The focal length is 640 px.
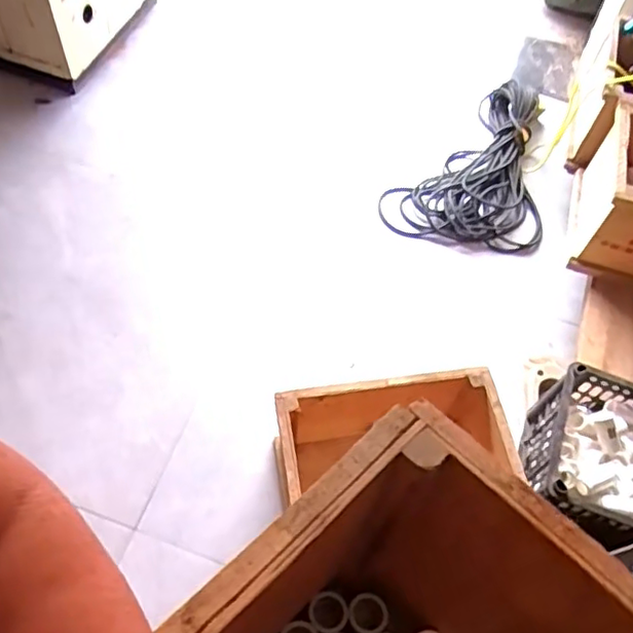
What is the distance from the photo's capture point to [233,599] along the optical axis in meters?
0.308

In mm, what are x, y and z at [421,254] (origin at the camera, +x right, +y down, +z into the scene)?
(280, -165, 1706)

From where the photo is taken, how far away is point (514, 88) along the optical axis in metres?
1.806

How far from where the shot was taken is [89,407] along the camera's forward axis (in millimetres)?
1483

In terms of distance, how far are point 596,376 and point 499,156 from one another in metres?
0.809

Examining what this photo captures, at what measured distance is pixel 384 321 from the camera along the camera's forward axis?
166.9 centimetres

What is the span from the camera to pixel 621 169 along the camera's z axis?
1.355 metres

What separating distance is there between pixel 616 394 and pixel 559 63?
4.271ft

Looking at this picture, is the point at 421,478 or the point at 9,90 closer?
the point at 421,478

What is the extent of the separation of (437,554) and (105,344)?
124.8cm

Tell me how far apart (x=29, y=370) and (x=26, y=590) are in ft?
4.632

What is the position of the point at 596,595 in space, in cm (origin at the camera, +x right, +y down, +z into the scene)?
(15.0, 14.9, 34.3)

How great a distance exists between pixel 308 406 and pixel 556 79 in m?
1.491

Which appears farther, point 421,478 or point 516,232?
point 516,232

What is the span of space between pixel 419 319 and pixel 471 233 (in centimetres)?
26.5

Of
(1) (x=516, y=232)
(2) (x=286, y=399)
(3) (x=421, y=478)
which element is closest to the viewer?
(3) (x=421, y=478)

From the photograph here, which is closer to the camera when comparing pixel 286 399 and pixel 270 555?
pixel 270 555

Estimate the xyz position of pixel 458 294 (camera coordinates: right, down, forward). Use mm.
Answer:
(372, -58, 1677)

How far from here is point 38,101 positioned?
1.906m

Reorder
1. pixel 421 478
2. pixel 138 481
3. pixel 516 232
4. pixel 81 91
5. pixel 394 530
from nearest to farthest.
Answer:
pixel 421 478 < pixel 394 530 < pixel 138 481 < pixel 516 232 < pixel 81 91

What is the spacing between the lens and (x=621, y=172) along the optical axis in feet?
4.386

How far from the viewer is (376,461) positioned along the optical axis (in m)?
0.364

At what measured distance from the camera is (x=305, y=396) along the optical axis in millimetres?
1183
